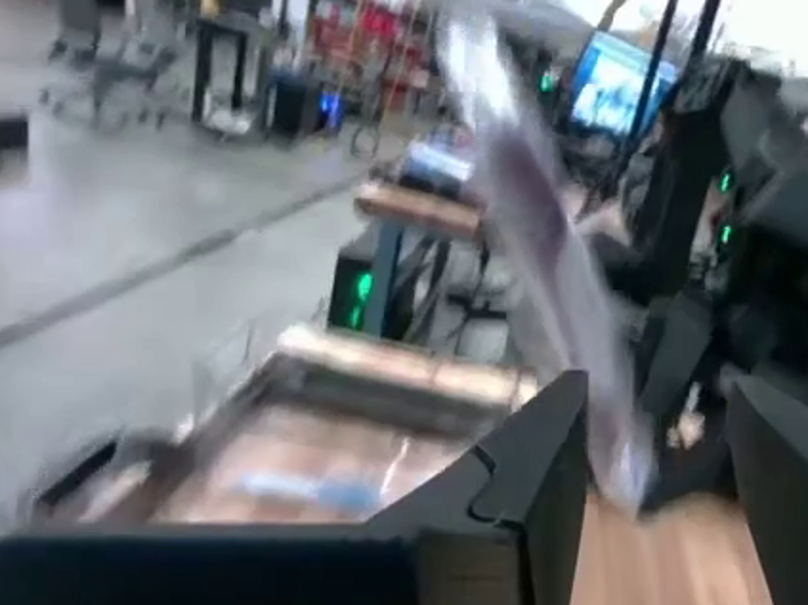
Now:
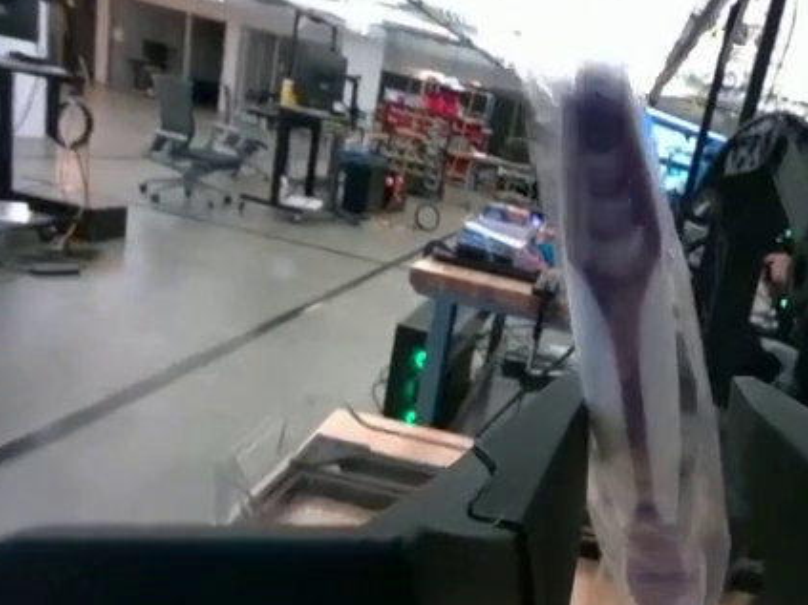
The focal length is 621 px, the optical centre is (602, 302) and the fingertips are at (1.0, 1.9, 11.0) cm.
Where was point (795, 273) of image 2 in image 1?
[735, 201]
